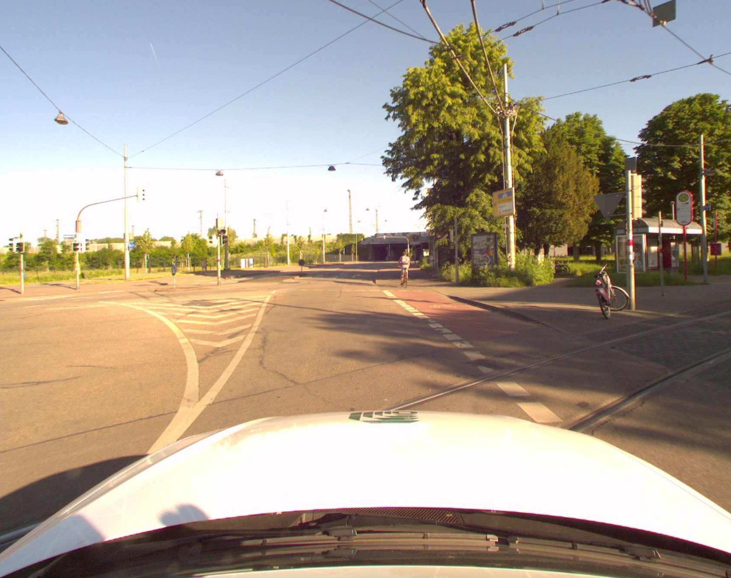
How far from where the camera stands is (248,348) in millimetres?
7317

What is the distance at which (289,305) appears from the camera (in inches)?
516

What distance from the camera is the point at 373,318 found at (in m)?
10.4

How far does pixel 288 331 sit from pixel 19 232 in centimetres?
2388

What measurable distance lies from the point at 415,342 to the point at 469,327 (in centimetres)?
189

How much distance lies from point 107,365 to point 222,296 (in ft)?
34.0

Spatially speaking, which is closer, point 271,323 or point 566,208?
point 271,323

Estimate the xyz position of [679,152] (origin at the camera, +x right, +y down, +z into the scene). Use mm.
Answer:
(24379, -10423, 30923)

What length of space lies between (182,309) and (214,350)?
223 inches

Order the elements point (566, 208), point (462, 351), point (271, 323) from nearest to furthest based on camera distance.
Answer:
point (462, 351) → point (271, 323) → point (566, 208)

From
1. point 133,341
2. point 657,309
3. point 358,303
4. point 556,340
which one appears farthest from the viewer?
point 358,303

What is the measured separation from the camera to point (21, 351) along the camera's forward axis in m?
7.29

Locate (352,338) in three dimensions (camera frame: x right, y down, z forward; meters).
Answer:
(-0.24, 0.88, 7.74)

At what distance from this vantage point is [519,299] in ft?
44.0

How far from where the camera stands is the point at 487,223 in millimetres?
25598

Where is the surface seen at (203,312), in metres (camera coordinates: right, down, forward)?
(-4.36, 0.61, 11.54)

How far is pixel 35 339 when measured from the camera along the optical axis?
8.29 metres

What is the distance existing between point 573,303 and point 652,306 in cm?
189

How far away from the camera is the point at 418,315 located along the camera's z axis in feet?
35.6

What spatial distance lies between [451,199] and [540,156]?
6119 millimetres

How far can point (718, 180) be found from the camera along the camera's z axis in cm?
2880

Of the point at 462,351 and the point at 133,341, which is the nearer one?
the point at 462,351

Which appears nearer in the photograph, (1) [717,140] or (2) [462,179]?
(2) [462,179]
